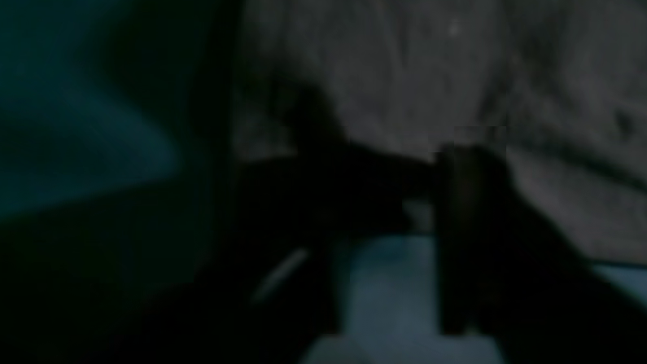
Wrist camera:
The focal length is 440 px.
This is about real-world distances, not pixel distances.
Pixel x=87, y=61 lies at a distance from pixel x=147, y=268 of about 2.0 inches.
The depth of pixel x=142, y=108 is 4.7 inches.
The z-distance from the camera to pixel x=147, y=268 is 4.6 inches.
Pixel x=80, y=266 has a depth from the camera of 4.6 inches.
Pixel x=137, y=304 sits 4.6 inches from the camera.
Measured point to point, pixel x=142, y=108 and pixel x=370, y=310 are 3.0 inches apart.
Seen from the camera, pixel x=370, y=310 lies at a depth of 4.8 inches.
